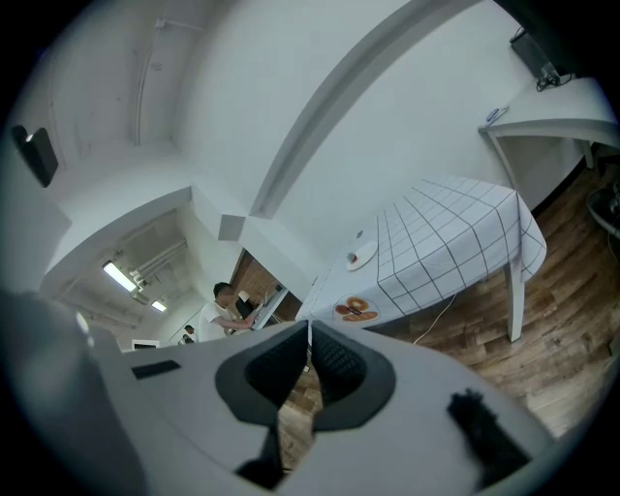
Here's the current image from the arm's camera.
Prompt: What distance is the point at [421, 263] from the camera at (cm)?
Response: 26.3 cm

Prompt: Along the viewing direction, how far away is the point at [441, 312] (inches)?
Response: 23.8 in

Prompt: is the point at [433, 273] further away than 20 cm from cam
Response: yep

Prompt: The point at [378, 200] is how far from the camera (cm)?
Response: 62.0 cm

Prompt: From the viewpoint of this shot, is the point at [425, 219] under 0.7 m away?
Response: yep

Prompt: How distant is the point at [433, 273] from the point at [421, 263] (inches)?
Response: 1.5 in

